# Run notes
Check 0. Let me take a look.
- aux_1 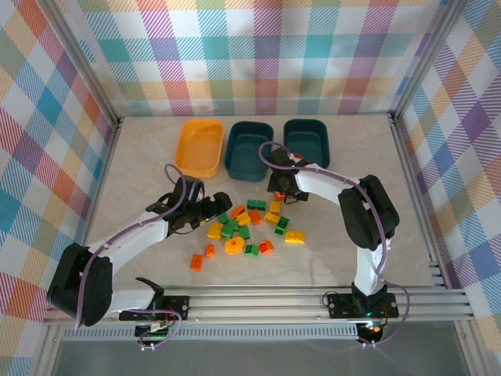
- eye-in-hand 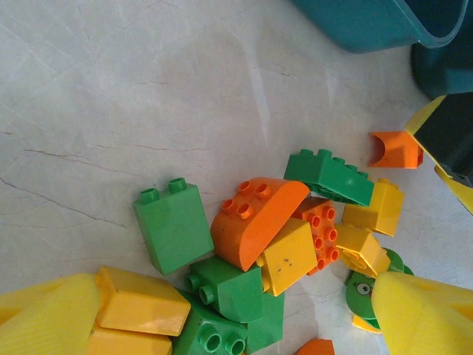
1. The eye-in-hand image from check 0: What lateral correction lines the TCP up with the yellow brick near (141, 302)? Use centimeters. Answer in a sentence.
To be in line with the yellow brick near (141, 302), the fingertips should slide 3.9 cm left.
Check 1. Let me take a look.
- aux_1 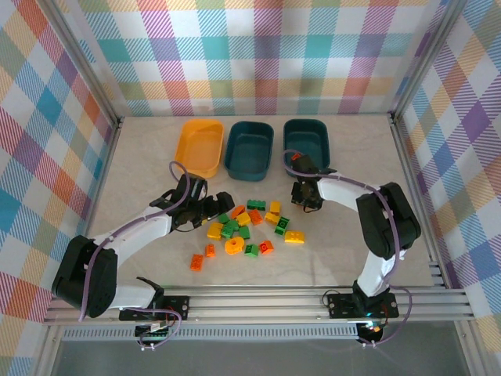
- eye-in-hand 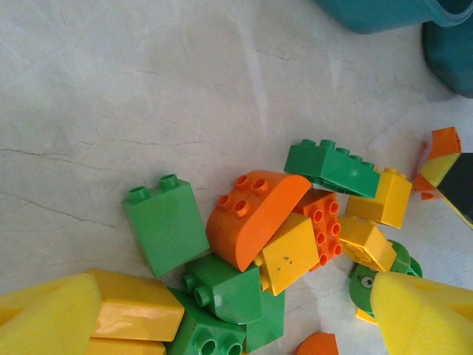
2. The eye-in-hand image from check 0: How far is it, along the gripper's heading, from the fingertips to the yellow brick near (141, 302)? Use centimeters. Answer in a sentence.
Looking down the gripper's axis, the fingertips are behind the yellow brick near (141, 302) by 1.9 cm.
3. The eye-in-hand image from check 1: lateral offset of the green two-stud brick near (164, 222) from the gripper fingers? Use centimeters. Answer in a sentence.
The sideways correction needed to align the end effector with the green two-stud brick near (164, 222) is 3.3 cm left.
